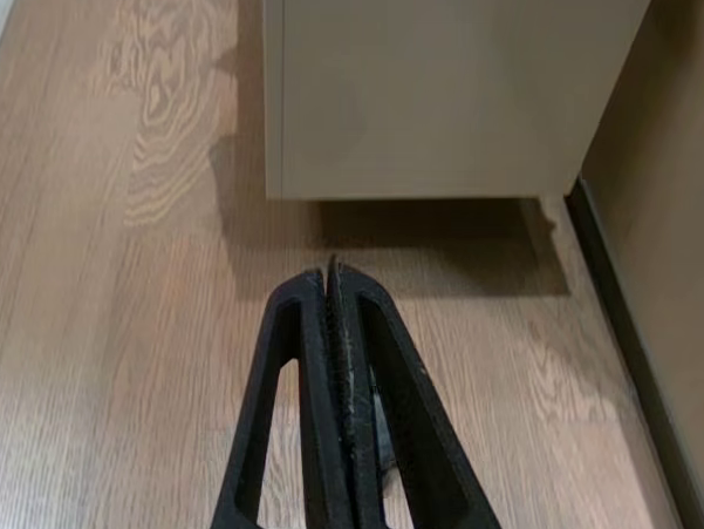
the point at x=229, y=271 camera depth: 100.0 centimeters
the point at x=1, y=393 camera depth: 84.5 centimeters
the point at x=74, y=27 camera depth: 134.7 centimeters
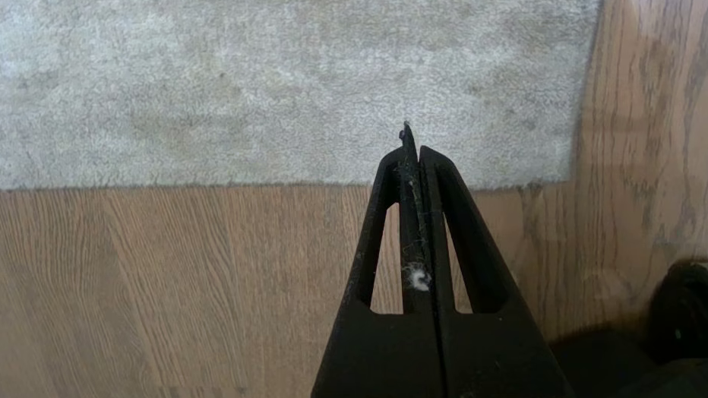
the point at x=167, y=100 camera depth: 46.8 centimeters
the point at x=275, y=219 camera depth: 52.8 centimeters
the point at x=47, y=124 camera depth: 48.8 centimeters
